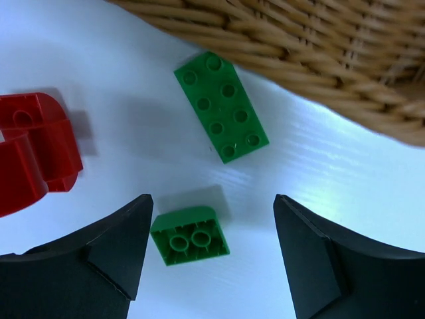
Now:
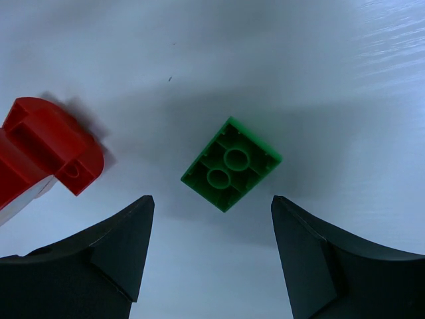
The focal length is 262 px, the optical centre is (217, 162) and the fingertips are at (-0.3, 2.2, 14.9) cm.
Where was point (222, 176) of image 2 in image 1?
[181, 242]
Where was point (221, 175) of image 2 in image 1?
[181, 241]
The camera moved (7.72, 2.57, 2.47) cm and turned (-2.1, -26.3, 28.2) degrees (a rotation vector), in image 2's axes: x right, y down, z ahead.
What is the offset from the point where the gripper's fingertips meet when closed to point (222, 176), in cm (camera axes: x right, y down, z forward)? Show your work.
Same point in image 1: (181, 242)
Lens distortion: small
With the camera's turn undone = (181, 242) rotated by (2.1, 26.3, -28.2) degrees = (343, 215)
Shift in x = 343 - 222 = 121 px
Pixels from centre = 343 - 217 = 126 px
Depth = (focal length * move right - pixels from centre * move ahead) / shift = (262 * 7.72 - 126 * 2.47) / 121 = (2022.64 - 311.22) / 121 = 1711.42 / 121 = 14.1 cm
Right of the camera = (x - centre x) * depth / focal length = (222 - 217) * 14.1 / 262 = 0.3 cm
Down from the camera = (y - centre y) * depth / focal length = (176 - 162) * 14.1 / 262 = 0.8 cm
From the fingertips = (right, down, depth) - fingertips = (0.3, 0.8, 14.1) - (-0.3, 2.2, 14.9) = (0.6, -1.4, -0.8) cm
If I closed now, would that point be between the fingertips? maybe
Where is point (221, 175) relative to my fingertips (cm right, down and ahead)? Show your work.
Same point in image 1: (181, 241)
Lens distortion: small
With the camera's turn undone = (181, 241) rotated by (2.1, 26.3, -28.2) degrees = (343, 214)
Shift in x = 343 - 221 = 122 px
Pixels from centre = 343 - 217 = 126 px
Depth = (focal length * move right - pixels from centre * move ahead) / shift = (262 * 7.72 - 126 * 2.47) / 122 = (2022.64 - 311.22) / 122 = 1711.42 / 122 = 14.0 cm
Right of the camera = (x - centre x) * depth / focal length = (221 - 217) * 14.0 / 262 = 0.2 cm
Down from the camera = (y - centre y) * depth / focal length = (175 - 162) * 14.0 / 262 = 0.7 cm
From the fingertips = (right, down, depth) - fingertips = (0.2, 0.7, 14.0) - (-0.3, 2.2, 14.9) = (0.5, -1.5, -0.9) cm
If I closed now, would that point be between the fingertips? maybe
